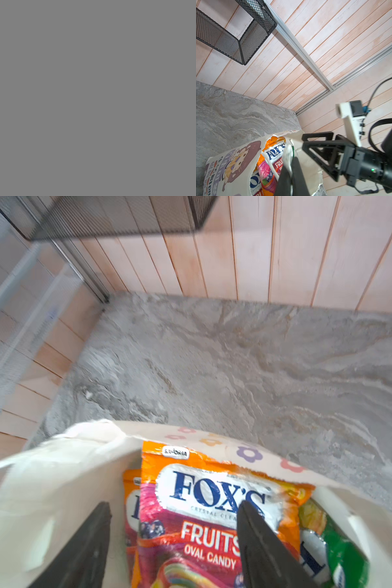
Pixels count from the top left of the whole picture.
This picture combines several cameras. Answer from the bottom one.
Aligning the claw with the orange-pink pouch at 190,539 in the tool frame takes 1 cm right and 7 cm down.
